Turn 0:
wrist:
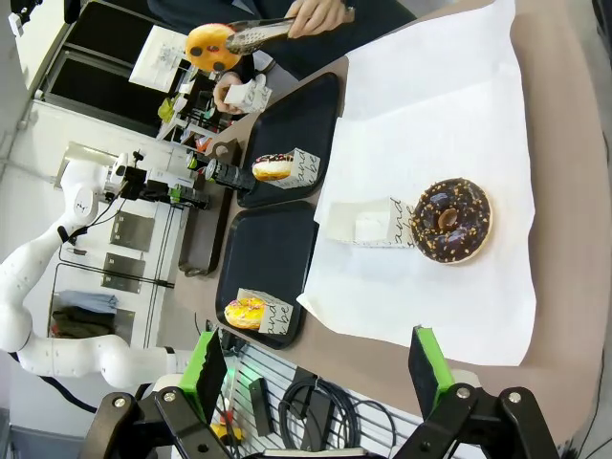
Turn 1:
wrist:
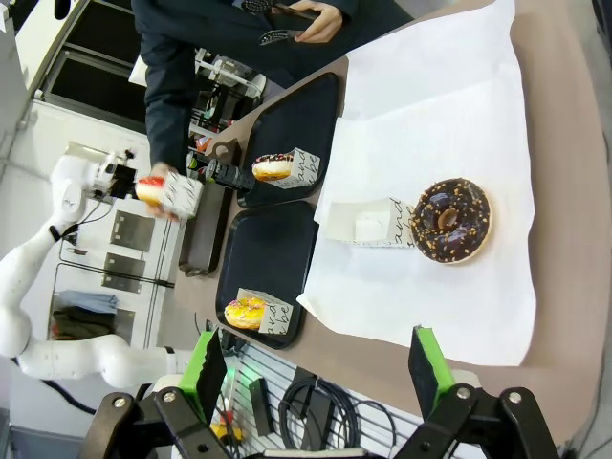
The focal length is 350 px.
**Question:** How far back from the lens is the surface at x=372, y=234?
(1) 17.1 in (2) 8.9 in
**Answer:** 1

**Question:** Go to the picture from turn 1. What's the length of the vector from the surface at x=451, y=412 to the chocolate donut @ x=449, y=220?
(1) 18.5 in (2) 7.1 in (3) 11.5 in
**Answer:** 3

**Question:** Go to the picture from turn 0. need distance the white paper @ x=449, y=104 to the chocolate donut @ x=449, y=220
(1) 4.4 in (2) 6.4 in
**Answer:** 2

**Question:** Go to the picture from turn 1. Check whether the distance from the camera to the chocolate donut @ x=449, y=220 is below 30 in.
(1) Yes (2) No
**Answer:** 1

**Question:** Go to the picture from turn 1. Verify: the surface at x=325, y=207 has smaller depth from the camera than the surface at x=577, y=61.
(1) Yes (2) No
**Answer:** 2

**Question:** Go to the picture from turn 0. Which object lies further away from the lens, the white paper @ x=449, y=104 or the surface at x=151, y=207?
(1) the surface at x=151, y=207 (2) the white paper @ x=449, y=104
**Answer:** 1

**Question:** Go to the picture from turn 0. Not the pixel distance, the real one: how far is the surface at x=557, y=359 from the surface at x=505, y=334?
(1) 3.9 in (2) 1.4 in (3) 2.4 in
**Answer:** 3

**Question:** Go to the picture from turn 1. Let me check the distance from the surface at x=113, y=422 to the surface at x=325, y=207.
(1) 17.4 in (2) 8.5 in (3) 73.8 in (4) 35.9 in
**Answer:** 1

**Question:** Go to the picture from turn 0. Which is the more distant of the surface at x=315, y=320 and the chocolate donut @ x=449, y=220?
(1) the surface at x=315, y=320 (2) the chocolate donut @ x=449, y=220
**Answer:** 1

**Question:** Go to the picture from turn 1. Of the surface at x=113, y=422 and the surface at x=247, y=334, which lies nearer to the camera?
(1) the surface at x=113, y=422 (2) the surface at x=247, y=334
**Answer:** 1

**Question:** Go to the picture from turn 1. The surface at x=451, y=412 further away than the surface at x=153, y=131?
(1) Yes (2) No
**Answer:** 2

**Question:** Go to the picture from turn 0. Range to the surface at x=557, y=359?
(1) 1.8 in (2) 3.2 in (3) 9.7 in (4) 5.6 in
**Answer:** 3

